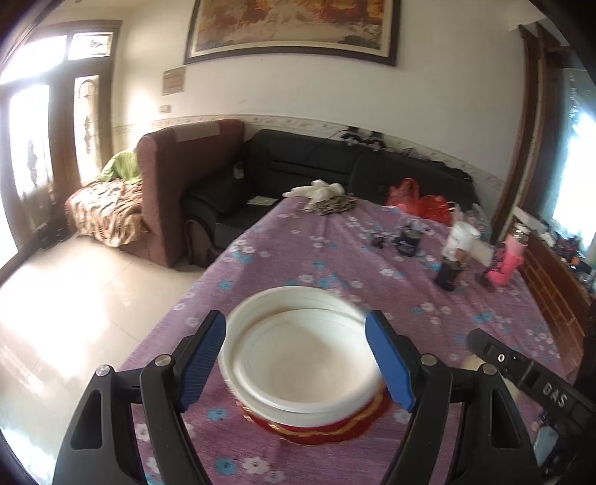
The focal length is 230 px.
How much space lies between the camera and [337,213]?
0.682 metres

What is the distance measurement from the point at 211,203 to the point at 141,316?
80.5 centimetres

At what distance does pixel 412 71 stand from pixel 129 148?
3.114 meters

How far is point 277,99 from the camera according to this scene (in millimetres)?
1565

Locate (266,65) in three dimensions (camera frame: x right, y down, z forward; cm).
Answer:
(-24.0, -152.5, 140.9)

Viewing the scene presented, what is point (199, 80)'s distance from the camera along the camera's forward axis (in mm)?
1566

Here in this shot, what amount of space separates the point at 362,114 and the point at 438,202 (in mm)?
887

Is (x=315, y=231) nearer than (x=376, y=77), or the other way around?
(x=315, y=231)

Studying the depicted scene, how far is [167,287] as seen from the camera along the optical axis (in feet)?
4.280

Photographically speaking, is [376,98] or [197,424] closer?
[197,424]

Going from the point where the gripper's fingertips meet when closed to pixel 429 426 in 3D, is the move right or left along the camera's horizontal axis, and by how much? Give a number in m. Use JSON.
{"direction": "right", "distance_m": 0.037}

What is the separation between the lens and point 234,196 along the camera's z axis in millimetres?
1411

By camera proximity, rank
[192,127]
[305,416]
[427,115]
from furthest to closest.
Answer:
[427,115]
[192,127]
[305,416]

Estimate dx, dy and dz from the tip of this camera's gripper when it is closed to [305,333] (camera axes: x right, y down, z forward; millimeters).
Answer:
(9, 47, 91)

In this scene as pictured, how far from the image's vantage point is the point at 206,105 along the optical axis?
1704 millimetres

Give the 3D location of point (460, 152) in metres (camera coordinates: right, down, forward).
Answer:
(1.322, -0.804, 1.360)

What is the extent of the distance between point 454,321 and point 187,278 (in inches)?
57.62

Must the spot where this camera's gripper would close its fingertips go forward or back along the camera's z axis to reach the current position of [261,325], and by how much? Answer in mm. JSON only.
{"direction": "forward", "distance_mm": 89}

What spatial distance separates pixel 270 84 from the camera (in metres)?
1.504

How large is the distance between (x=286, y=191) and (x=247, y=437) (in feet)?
5.052

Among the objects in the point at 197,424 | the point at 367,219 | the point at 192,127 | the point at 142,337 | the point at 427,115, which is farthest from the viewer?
the point at 427,115

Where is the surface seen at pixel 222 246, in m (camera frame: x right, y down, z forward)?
(-0.443, -0.035, 1.341)

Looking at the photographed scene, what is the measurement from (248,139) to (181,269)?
119.7 centimetres

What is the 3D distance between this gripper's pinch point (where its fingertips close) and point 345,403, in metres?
0.099

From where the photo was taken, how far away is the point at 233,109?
1.686m

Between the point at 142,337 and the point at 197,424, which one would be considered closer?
the point at 197,424

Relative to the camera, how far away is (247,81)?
4.976 feet
